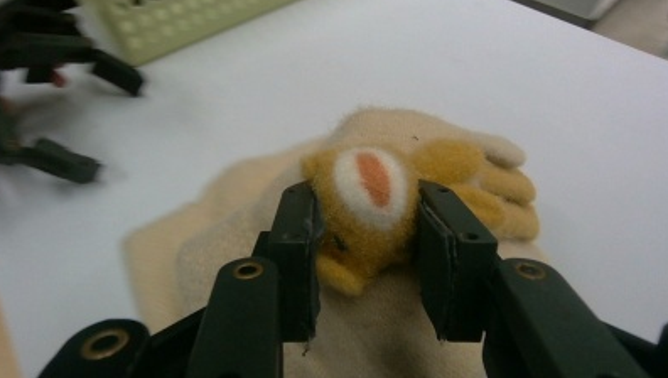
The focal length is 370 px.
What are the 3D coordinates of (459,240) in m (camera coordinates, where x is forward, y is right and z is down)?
(0.075, 0.026, 0.011)

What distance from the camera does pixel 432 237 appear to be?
0.086m

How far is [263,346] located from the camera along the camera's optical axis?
0.174ft

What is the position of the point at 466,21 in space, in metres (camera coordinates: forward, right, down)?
(0.369, 0.133, -0.169)

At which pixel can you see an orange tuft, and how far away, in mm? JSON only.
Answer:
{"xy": [373, 186], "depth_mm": 100}

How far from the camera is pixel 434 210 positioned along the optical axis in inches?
3.58

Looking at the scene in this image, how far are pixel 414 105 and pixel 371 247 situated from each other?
0.224 meters

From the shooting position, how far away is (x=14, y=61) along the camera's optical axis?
0.244 meters

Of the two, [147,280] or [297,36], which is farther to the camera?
[297,36]

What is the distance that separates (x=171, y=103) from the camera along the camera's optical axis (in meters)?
0.304

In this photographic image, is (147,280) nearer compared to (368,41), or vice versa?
(147,280)

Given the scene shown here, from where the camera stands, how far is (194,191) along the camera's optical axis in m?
0.252

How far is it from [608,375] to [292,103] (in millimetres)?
280

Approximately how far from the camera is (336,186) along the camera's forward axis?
0.101 meters

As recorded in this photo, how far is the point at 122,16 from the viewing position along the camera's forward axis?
29.6 centimetres

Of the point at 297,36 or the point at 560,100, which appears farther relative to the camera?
the point at 297,36

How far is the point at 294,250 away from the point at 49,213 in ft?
0.806

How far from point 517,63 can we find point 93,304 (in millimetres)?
368
